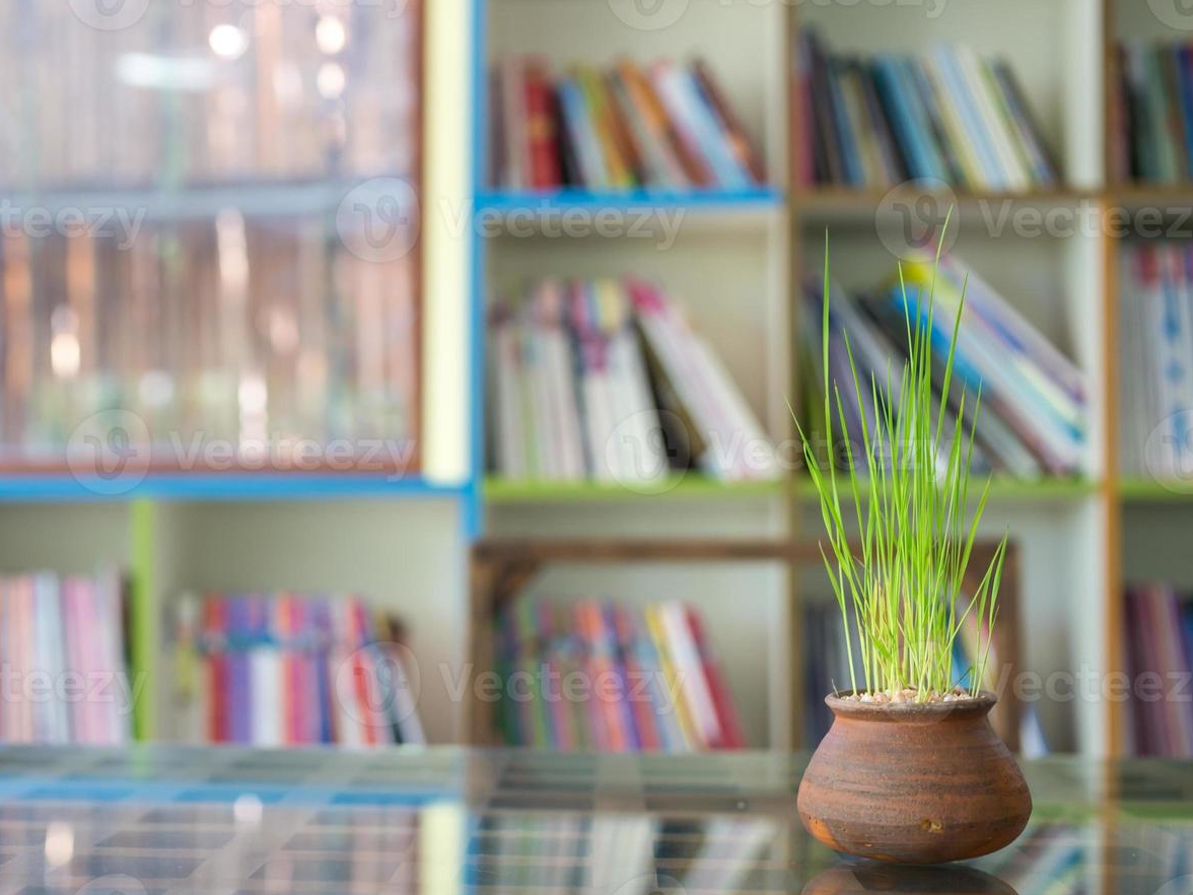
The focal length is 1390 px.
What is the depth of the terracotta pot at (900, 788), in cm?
79.1
